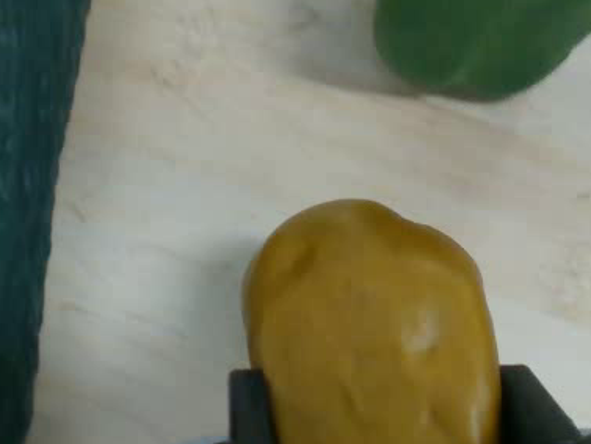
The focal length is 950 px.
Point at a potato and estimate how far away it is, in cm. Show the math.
Pixel: (383, 375)
Edges: (272, 397), (499, 372)
Size in the image = √((499 - 272)² + (397 - 372)²) = 228 px
Physical size ≈ 4.4 cm
Depth = focal length × physical size / size in the image = 950 × 4.4 / 228 = 18.3 cm
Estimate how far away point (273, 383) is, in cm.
18.5
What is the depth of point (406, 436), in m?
0.173
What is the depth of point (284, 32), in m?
0.287
